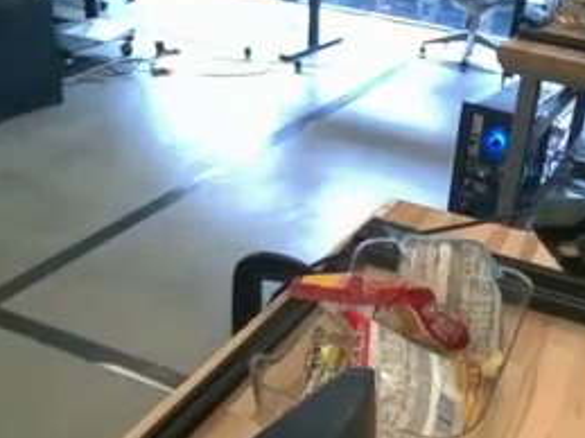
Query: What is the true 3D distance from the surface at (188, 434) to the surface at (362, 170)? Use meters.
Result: Just about 2.79 meters.
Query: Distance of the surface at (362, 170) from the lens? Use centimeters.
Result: It's 334 centimeters away.
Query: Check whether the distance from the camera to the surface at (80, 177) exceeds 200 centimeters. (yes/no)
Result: yes
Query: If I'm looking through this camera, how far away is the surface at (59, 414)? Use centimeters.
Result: Maybe 191 centimeters.
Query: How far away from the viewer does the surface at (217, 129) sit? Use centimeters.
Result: 372 centimeters, roughly.
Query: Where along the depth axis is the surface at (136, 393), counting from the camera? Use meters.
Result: Its depth is about 1.97 meters.
